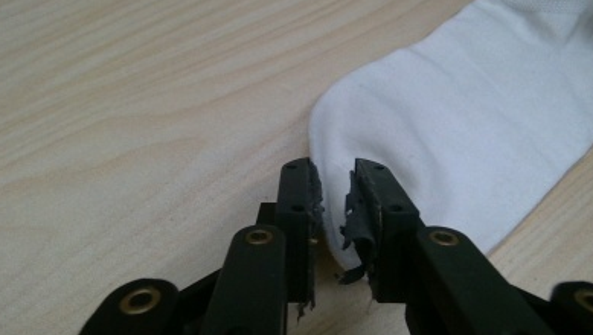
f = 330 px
Between the spot at (346, 194) and the spot at (11, 148), the one that comes first in depth is the spot at (346, 194).
The distance separating the spot at (253, 116) and the spot at (522, 166) is roughly 10.0cm.
Of the spot at (287, 72) and the spot at (522, 166), nearest the camera position is the spot at (522, 166).
The distance between the lens and the spot at (57, 86) is 13.3cm.
